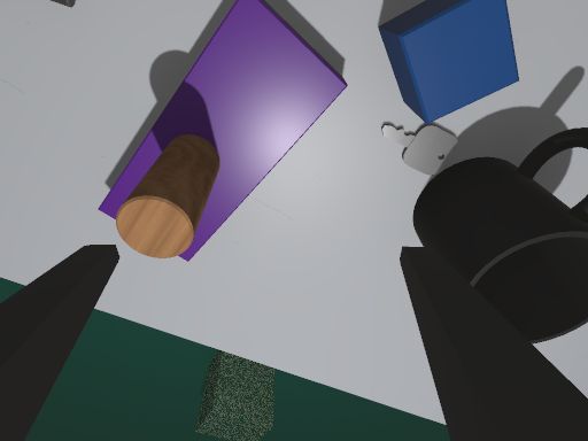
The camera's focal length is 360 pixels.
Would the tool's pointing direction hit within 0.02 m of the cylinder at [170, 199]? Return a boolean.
false
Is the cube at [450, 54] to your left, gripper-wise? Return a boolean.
false
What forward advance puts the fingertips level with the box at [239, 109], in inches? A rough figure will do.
Roughly 5 in.
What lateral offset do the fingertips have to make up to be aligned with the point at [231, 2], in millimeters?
It comes to 24 mm left.
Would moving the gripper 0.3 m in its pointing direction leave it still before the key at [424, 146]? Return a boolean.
false
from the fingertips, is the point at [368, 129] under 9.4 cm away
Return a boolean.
false
